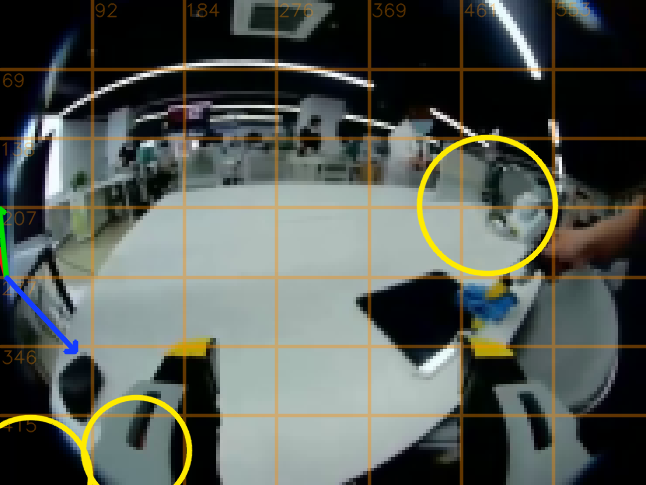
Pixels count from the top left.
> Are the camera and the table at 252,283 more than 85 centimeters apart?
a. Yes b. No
b
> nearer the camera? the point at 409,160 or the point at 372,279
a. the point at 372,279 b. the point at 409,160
a
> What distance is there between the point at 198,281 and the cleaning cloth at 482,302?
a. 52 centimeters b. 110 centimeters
a
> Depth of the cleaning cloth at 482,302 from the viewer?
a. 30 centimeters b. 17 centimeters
a
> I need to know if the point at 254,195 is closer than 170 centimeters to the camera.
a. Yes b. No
a
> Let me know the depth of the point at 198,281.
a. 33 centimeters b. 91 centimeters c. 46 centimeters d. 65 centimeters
a
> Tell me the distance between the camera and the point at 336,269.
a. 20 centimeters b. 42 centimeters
b
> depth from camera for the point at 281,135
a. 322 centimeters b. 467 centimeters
b
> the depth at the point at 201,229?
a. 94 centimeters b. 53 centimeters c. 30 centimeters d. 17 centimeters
b
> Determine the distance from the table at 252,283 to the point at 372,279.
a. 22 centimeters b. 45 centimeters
a
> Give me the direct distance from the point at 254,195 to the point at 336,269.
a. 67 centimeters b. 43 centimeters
a
